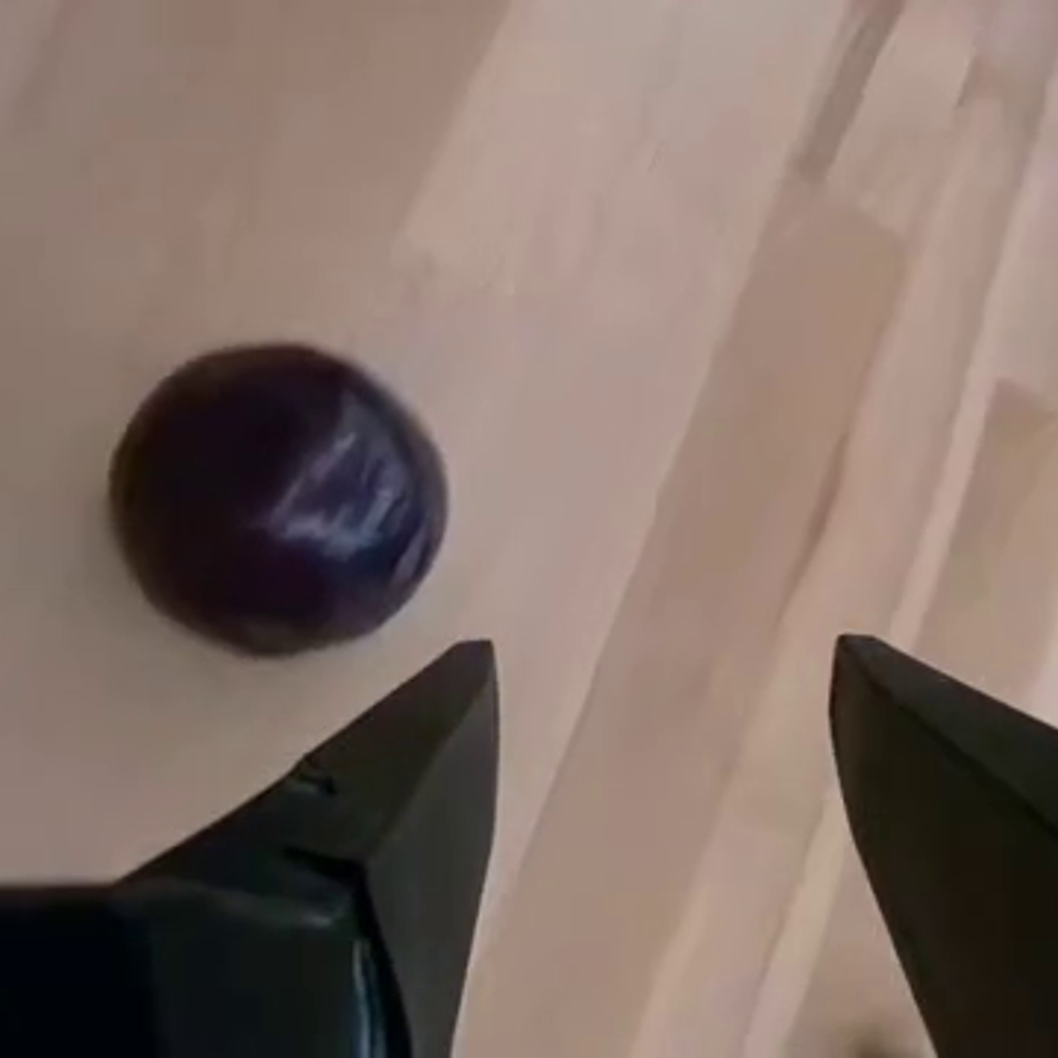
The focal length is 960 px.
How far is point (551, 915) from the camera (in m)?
0.245
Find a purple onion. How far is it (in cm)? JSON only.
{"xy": [274, 498], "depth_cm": 18.3}
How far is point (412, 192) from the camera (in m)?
0.250
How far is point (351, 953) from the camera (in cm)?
6.2
